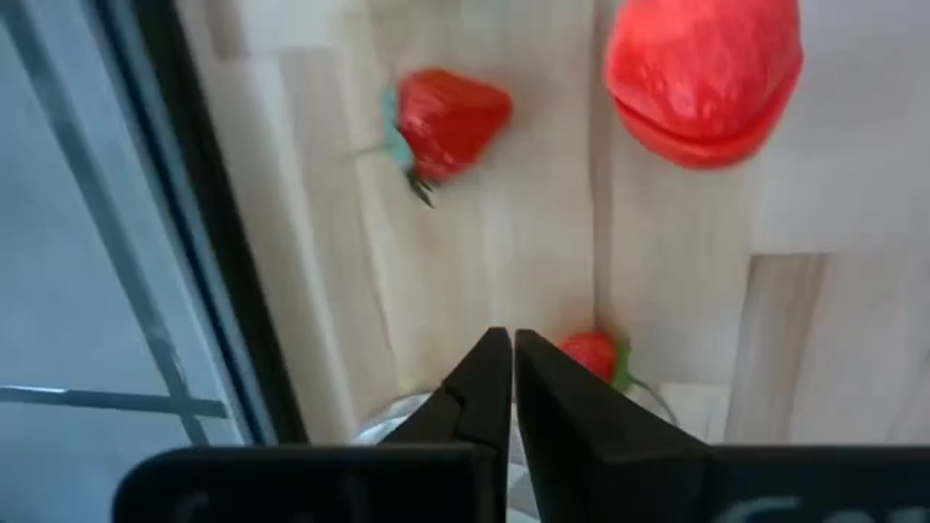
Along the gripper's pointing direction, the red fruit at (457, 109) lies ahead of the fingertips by 37 mm.
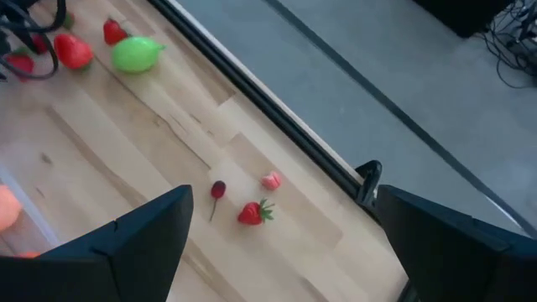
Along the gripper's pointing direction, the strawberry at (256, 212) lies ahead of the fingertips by 219 mm.
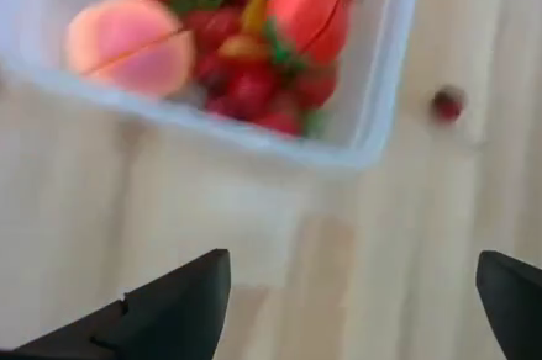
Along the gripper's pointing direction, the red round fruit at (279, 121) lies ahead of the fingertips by 122 mm.
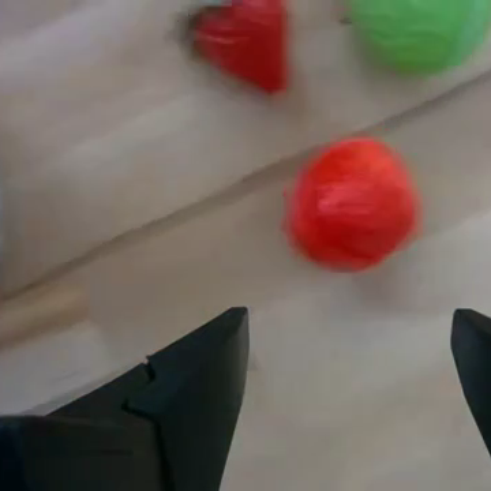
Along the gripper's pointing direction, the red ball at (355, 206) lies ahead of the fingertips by 35 mm.
